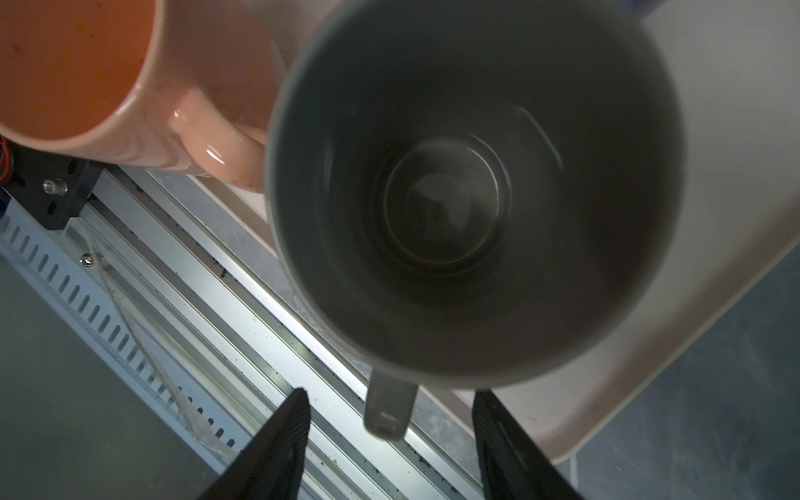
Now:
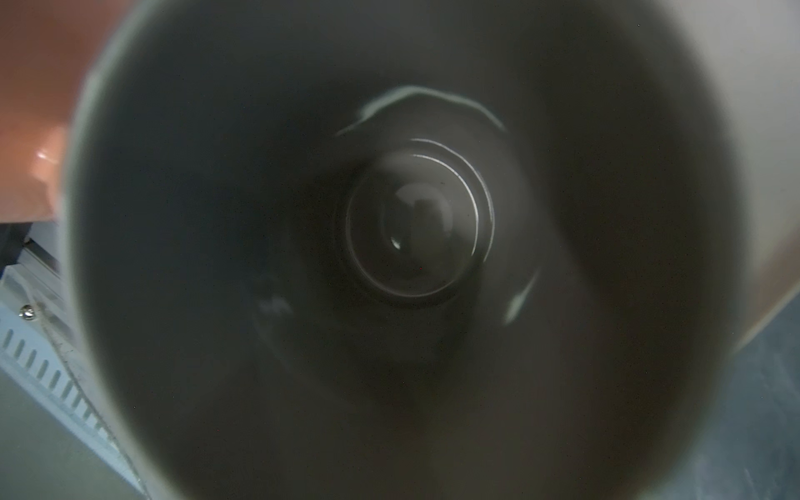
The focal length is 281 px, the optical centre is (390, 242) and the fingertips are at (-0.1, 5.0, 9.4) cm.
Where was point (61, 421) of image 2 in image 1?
[106, 362]
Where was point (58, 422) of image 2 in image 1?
[104, 362]
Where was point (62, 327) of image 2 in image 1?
[116, 276]
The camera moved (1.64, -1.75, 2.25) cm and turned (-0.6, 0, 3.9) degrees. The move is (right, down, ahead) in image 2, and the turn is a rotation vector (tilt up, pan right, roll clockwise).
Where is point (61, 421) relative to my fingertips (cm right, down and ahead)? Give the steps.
Same point in image 1: (106, 362)
Lens distortion: small
Corrected for the turn = (106, 362) rotated by (0.6, 0, -3.9) degrees = (116, 377)
Shift in x = 116 - 61 = 55 px
Pixels from centre = 116 - 390 = -274 px
Depth = (focal length * move right - pixels from centre * move ahead) / shift = (281 * 1.64 - (-274) * 2.25) / 55 = (460.84 - (-616.5)) / 55 = 1077.34 / 55 = 19.6 cm
Right of the camera ~ -23.0 cm
Down from the camera ~ 11.8 cm
From the fingertips = (right, down, depth) - fingertips = (-23.0, 11.8, 19.6) - (-0.1, 5.0, 9.4) = (-22.9, 6.8, 10.2) cm
If I closed now, would that point be between the fingertips? no
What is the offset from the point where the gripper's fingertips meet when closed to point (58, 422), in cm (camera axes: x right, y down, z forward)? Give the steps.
Same point in image 1: (104, 362)
Lens distortion: small
Corrected for the turn = (104, 362) rotated by (0.6, 0, -3.9) degrees = (114, 378)
Shift in x = 114 - 58 = 56 px
Pixels from centre = 114 - 390 = -276 px
Depth = (focal length * move right - pixels from centre * move ahead) / shift = (281 * 1.64 - (-276) * 2.25) / 56 = (460.84 - (-621)) / 56 = 1081.84 / 56 = 19.3 cm
Right of the camera ~ -22.8 cm
Down from the camera ~ 11.7 cm
From the fingertips = (right, down, depth) - fingertips = (-22.8, 11.7, 19.3) - (-0.1, 5.0, 9.4) = (-22.7, 6.7, 9.9) cm
If I closed now, would that point be between the fingertips? no
